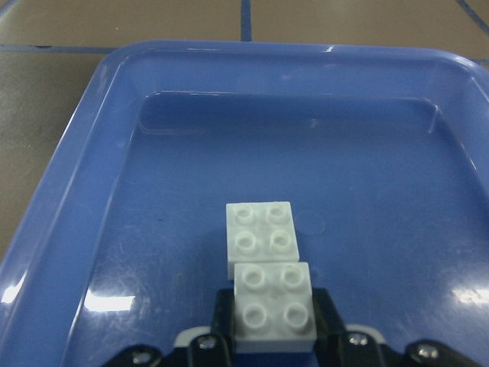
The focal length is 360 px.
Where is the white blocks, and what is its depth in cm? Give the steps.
Position in the image: (262, 229)
Opposite edges: (227, 240), (296, 237)
Size in pixels = √((296 - 227)² + (240 - 237)²) = 69 px
Physical size ≈ 3.1 cm
Depth = focal length · physical size / size in pixels = 360 · 3.1 / 69 = 16.2 cm
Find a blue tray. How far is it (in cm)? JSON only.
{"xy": [66, 172], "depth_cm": 17.2}
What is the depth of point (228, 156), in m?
0.223
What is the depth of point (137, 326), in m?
0.154
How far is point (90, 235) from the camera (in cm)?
17.8
